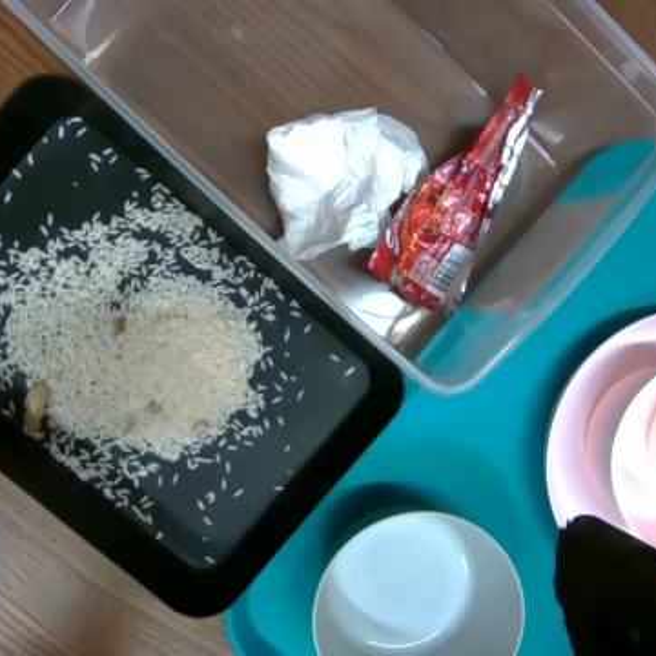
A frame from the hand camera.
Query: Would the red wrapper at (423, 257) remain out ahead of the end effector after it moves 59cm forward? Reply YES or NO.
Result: NO
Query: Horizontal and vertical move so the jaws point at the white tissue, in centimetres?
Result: Right by 3.5cm, up by 1.7cm
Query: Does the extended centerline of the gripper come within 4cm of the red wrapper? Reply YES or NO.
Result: NO
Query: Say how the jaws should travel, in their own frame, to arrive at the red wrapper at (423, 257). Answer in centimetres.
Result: Right by 8.0cm, down by 3.6cm, forward by 24.1cm
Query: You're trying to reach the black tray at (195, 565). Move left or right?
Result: Left
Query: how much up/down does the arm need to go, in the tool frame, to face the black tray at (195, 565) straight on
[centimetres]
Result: Down by 22.0cm
